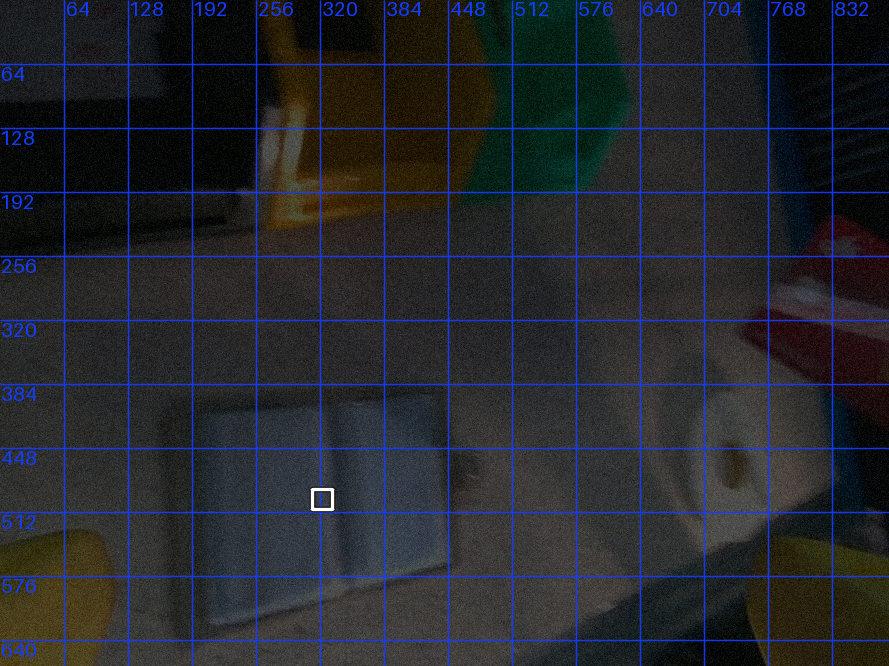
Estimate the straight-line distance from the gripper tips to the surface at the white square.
0.238 m
